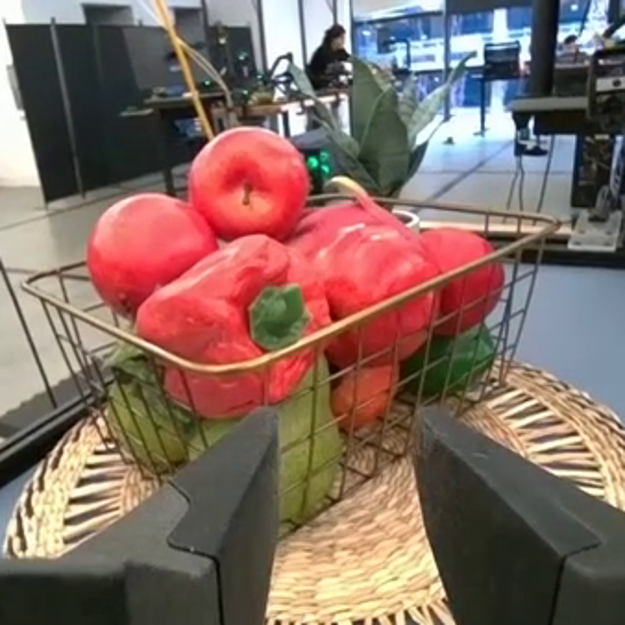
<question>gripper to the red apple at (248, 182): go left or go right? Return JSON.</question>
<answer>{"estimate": "left"}</answer>
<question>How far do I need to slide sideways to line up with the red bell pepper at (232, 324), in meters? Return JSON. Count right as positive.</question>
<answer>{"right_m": -0.035}</answer>
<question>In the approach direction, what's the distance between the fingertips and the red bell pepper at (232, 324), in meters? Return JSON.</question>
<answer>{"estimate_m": 0.134}</answer>
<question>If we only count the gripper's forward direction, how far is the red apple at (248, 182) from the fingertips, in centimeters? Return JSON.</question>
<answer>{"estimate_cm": 29.0}</answer>
